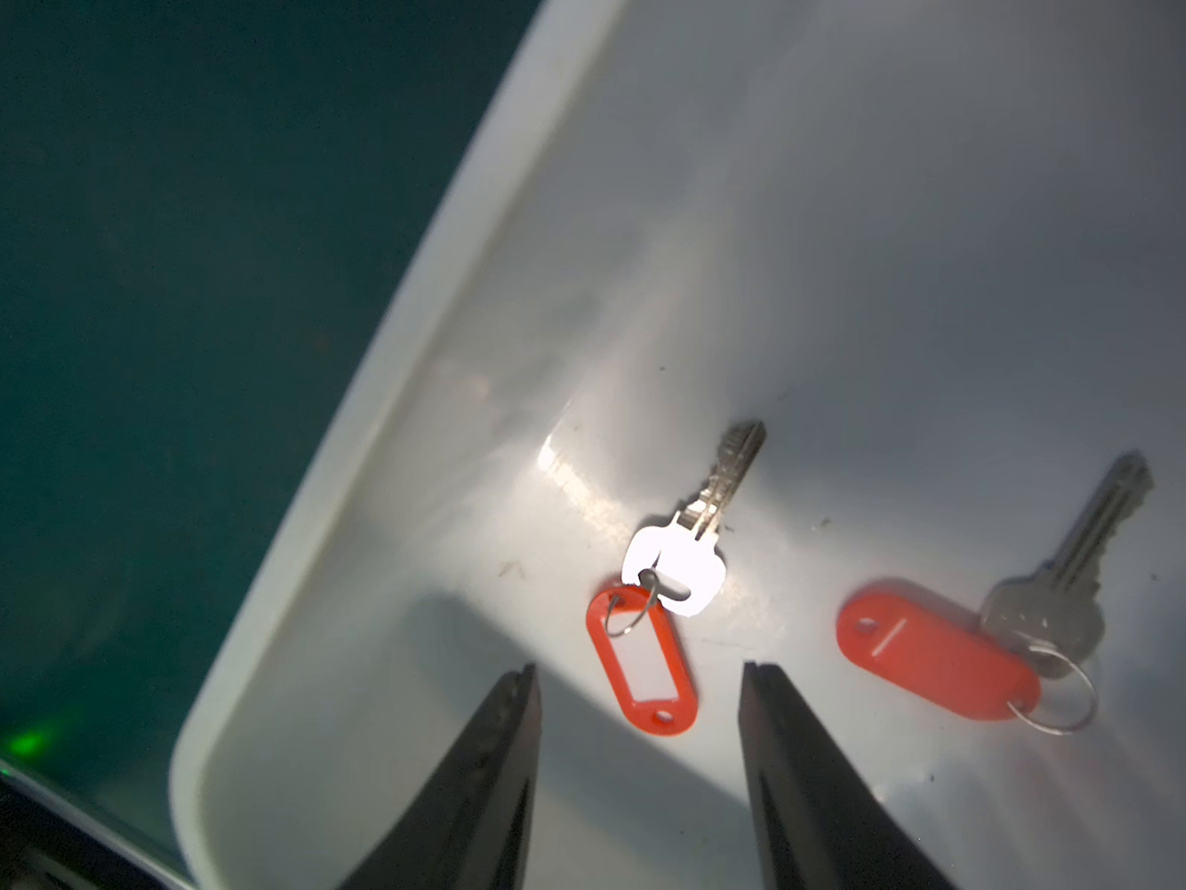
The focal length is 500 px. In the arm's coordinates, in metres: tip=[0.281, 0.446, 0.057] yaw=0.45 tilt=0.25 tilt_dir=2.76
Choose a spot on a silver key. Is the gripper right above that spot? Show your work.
Silver key: at (672, 548)
Where the gripper would land: (673, 596)
Offset right in the image ≈ 0.000 m
Offset up in the image ≈ 0.013 m
Image right, in the arm's axes = (cos(yaw), sin(yaw)) = (cos(0.45), sin(0.45)) = (0.900, 0.435)
Image up, in the arm's axes = (-sin(yaw), cos(yaw)) = (-0.435, 0.900)
Move = offset right * image right + offset up * image up = 0.000 * (0.900, 0.435) + 0.013 * (-0.435, 0.900) = (-0.006, 0.012) m
Goal = tip + move = (0.281, 0.446) + (-0.006, 0.012) = (0.275, 0.458) m
Length of the move = sqrt((-0.006)^2 + 0.012^2) = 0.013 m
Lined up (within 0.02 m)? 0.013 < 0.02, so yes
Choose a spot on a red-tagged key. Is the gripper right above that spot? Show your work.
Red-tagged key: at (900, 641)
Where the gripper would land: (673, 596)
Offset right in the image ≈ 0.056 m
Offset up in the image ≈ -0.006 m
Image right, in the arm's axes = (cos(yaw), sin(yaw)) = (cos(0.45), sin(0.45)) = (0.900, 0.435)
Image up, in the arm's axes = (-sin(yaw), cos(yaw)) = (-0.435, 0.900)
Move = offset right * image right + offset up * image up = 0.056 * (0.900, 0.435) + (-0.006) * (-0.435, 0.900) = (0.053, 0.019) m
Goal = tip + move = (0.281, 0.446) + (0.053, 0.019) = (0.334, 0.465) m
Length of the move = sqrt(0.053^2 + 0.019^2) = 0.056 m
Lined up (within 0.02 m)? 0.056 >= 0.02, so no
